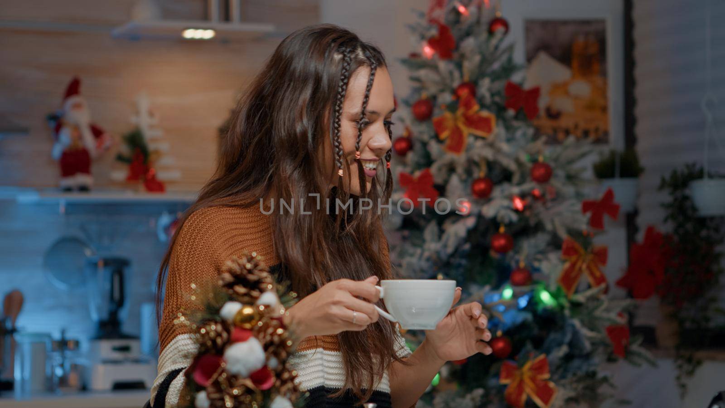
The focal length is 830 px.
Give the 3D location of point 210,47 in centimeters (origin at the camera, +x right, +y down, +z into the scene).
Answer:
(-66, -68, 361)

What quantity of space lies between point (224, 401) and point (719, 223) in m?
3.12

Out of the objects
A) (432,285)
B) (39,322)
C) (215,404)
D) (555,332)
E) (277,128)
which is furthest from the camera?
(39,322)

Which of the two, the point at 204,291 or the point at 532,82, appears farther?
the point at 532,82

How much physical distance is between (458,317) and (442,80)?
179cm

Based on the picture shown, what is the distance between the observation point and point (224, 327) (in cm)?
87

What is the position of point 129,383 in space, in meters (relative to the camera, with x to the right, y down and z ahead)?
(-0.89, 0.68, 3.16)

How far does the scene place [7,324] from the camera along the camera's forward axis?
126 inches

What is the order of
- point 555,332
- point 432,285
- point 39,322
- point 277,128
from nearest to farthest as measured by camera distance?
point 432,285 < point 277,128 < point 555,332 < point 39,322

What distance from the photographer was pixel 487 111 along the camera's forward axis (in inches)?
115

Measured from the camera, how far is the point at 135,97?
351 cm

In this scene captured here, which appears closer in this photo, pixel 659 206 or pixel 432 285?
pixel 432 285

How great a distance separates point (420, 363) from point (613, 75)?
3016mm

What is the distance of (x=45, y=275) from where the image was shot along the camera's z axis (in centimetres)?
341

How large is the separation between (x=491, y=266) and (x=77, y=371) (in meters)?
1.66

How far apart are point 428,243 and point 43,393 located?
5.08ft

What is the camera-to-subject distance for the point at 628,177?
12.5 ft

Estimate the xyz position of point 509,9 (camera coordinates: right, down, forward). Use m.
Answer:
(0.70, -0.92, 3.93)

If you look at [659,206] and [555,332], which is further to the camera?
[659,206]

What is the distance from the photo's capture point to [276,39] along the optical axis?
12.0 feet

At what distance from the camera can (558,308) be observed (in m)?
2.84

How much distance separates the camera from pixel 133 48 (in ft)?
11.6

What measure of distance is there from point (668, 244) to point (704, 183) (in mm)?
333
